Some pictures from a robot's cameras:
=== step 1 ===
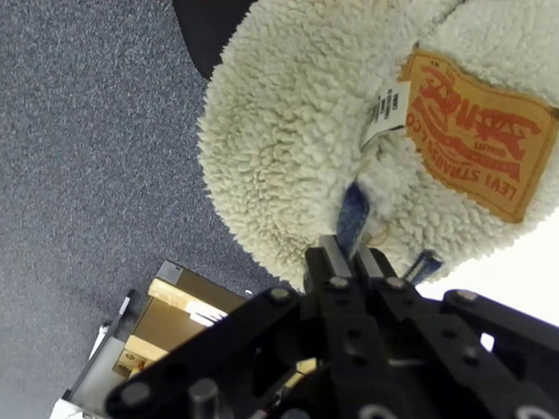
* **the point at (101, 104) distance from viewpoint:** 1.7m
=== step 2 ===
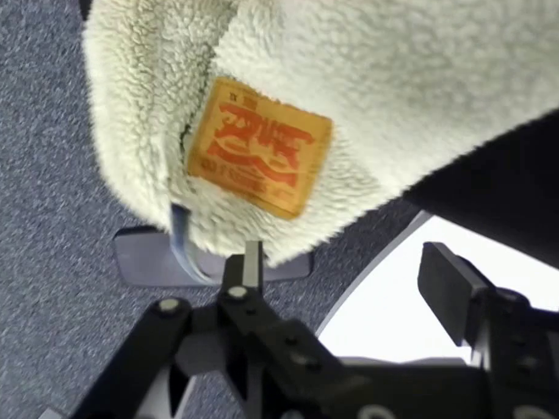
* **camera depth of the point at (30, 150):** 1.3m
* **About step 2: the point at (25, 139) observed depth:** 1.2m
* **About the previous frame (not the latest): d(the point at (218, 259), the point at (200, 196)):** 0.4m
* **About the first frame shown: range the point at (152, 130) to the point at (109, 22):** 0.4m
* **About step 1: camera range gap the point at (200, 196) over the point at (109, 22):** 0.4m
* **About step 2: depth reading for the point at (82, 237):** 1.3m
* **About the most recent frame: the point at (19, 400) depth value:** 1.6m
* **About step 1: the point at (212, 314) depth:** 2.1m
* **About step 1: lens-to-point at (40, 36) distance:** 1.6m
